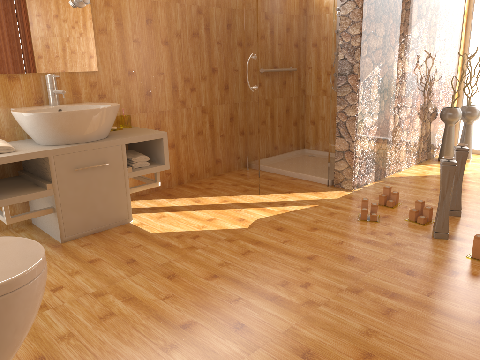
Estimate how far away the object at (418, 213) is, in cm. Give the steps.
Endpoints: (406, 220), (432, 219)
Real size ≈ 16.7 cm
Size in pixels = √((432 - 406)² + (220 - 219)²) = 26 px
Focal length ≈ 420 px
Distance from the camera = focal length × real size / size in pixels = 420 × 16.7 / 26 = 269.8 cm
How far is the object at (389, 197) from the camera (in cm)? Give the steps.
Endpoints: (390, 186), (390, 207)
Real size ≈ 15.6 cm
Size in pixels = 207 - 186 = 21 px
Distance from the camera = focal length × real size / size in pixels = 420 × 15.6 / 21 = 312.0 cm
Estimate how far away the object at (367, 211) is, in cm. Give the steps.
Endpoints: (368, 198), (368, 221)
Real size ≈ 15.2 cm
Size in pixels = 221 - 198 = 23 px
Distance from the camera = focal length × real size / size in pixels = 420 × 15.2 / 23 = 277.6 cm
